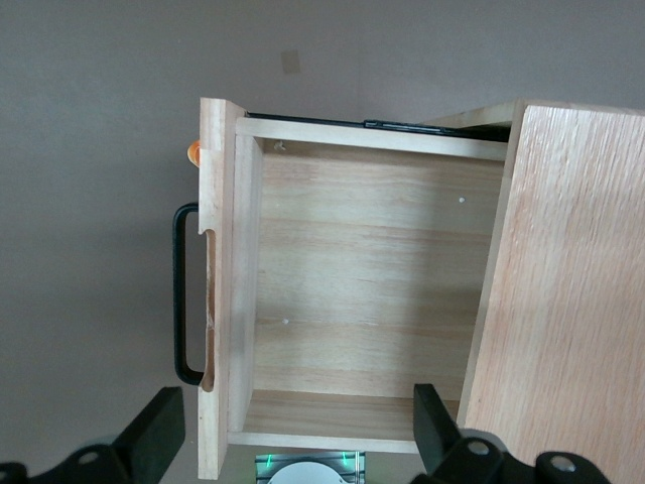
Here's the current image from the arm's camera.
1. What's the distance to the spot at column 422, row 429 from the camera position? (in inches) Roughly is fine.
Around 5 inches
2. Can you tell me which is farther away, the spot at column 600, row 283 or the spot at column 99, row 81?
The spot at column 99, row 81
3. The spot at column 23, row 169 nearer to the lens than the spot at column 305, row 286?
No
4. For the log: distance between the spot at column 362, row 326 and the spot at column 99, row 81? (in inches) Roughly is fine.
Around 19 inches
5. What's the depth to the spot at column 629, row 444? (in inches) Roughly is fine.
Around 12 inches
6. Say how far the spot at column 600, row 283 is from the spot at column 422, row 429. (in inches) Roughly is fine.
Around 9 inches
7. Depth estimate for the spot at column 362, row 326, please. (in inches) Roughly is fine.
Around 16 inches
